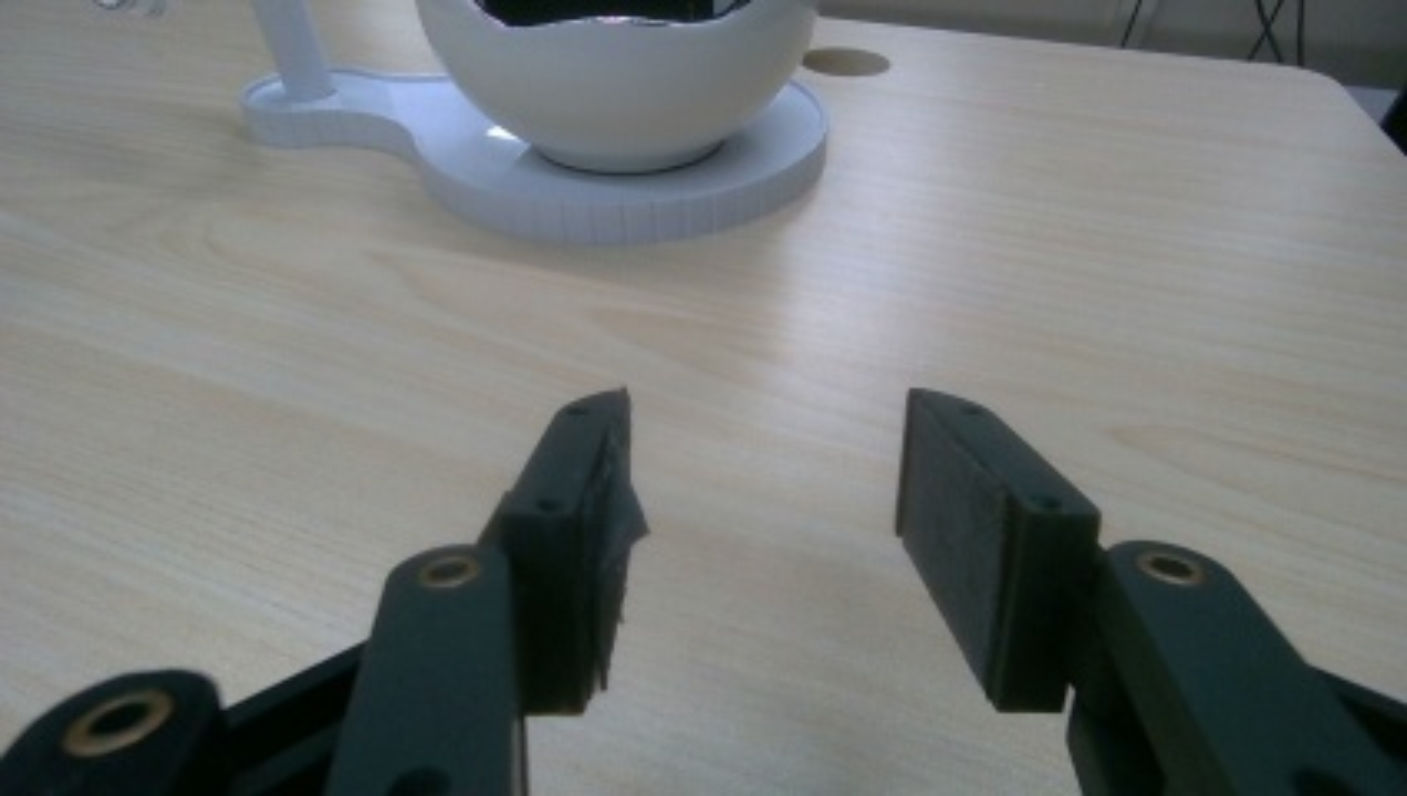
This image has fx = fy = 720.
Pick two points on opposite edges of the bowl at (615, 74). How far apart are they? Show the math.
Real span ≈ 10.6 cm
Edge pixels: (459, 87), (781, 87)
Apparent span = 781 - 459 = 322 px
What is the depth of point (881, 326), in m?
0.214
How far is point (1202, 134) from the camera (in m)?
0.321
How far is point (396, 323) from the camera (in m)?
0.216
